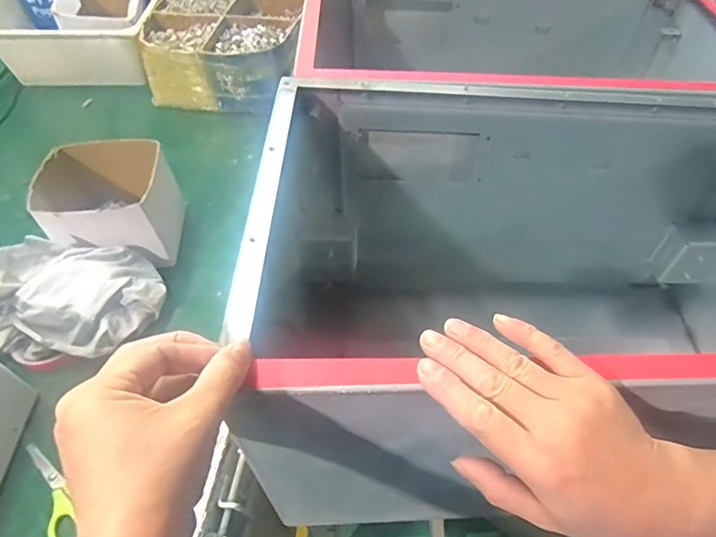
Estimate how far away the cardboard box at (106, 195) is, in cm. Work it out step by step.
Edge pixels: (26, 202), (185, 202)
Actual span ~ 21.4 cm
Span in pixels = 185 - 26 = 159 px
Focal length ~ 480 px
Distance = focal length * actual span / span in pixels = 480 * 21.4 / 159 = 64.6 cm
